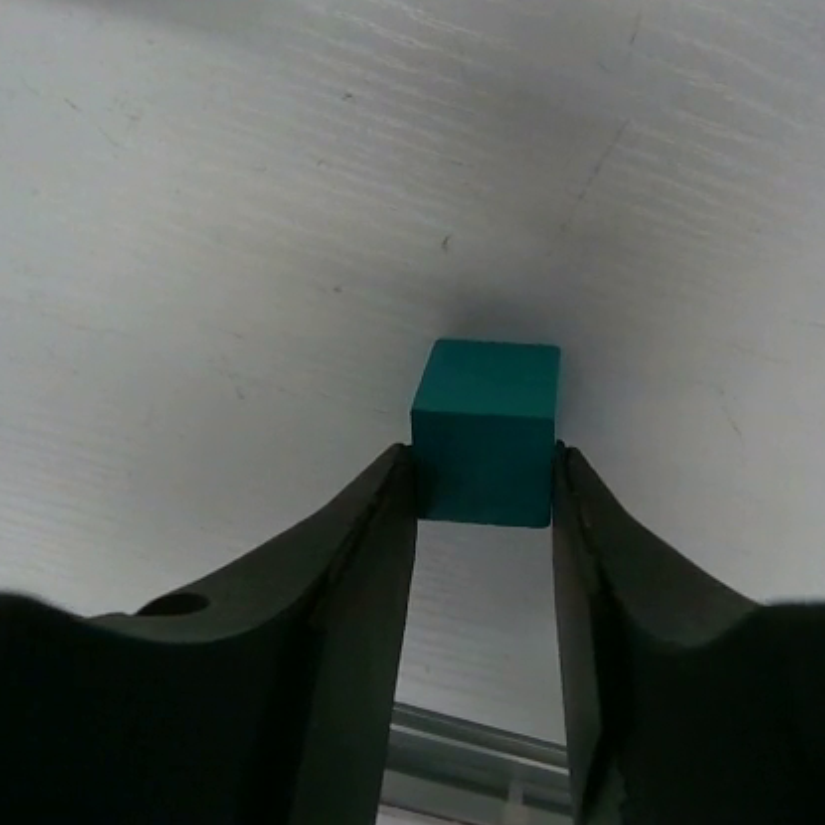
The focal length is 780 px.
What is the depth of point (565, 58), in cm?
12.3
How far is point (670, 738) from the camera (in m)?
0.05
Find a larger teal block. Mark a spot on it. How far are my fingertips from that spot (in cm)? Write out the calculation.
Where the fingertips would meet: pixel (486, 466), depth ≈ 14.9 cm
Larger teal block: pixel (486, 402), depth ≈ 13.7 cm
Ahead = object depth − fingertip depth = 13.7 − 14.9 = -1.2 cm
Right of the fingertips ≈ 0.0 cm
Down from the fingertips ≈ -1.3 cm
Total distance = √(ahead² + right² + down²) = √((-1.2)² + 0.0² + (-1.3)²) = 1.8 cm
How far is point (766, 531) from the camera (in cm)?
17.0
